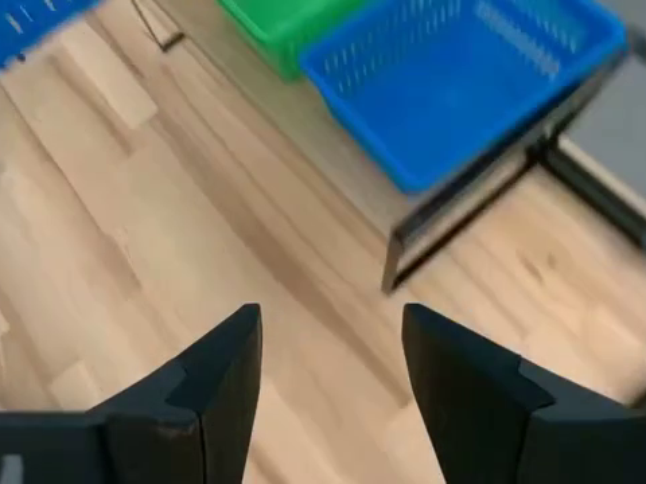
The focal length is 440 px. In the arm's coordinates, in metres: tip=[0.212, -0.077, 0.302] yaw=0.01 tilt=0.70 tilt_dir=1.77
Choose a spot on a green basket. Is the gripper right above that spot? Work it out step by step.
Green basket: pixel (292, 27)
Spot straight below the gripper: (361, 375)
Gap right in the image ≈ -0.030 m
Gap up in the image ≈ 0.198 m
Image right, in the arm's axes = (cos(yaw), sin(yaw)) = (cos(0.01), sin(0.01)) = (1.000, 0.010)
Image up, in the arm's axes = (-sin(yaw), cos(yaw)) = (-0.010, 1.000)
Move = gap right * image right + gap up * image up = -0.030 * (1.000, 0.010) + 0.198 * (-0.010, 1.000) = (-0.032, 0.198) m
New position = tip + move = (0.212, -0.077) + (-0.032, 0.198) = (0.180, 0.121) m
Length of the move = sqrt((-0.032)^2 + 0.198^2) = 0.201 m
Lined up (within 0.02 m)? 0.201 >= 0.02, so no
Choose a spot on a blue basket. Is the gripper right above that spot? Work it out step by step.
Blue basket: pixel (436, 71)
Spot straight below the gripper: (361, 375)
Gap right in the image ≈ 0.063 m
Gap up in the image ≈ 0.193 m
Image right, in the arm's axes = (cos(yaw), sin(yaw)) = (cos(0.01), sin(0.01)) = (1.000, 0.010)
Image up, in the arm's axes = (-sin(yaw), cos(yaw)) = (-0.010, 1.000)
Move = gap right * image right + gap up * image up = 0.063 * (1.000, 0.010) + 0.193 * (-0.010, 1.000) = (0.061, 0.194) m
New position = tip + move = (0.212, -0.077) + (0.061, 0.194) = (0.273, 0.117) m
Length of the move = sqrt(0.061^2 + 0.194^2) = 0.203 m
Lined up (within 0.02 m)? 0.203 >= 0.02, so no
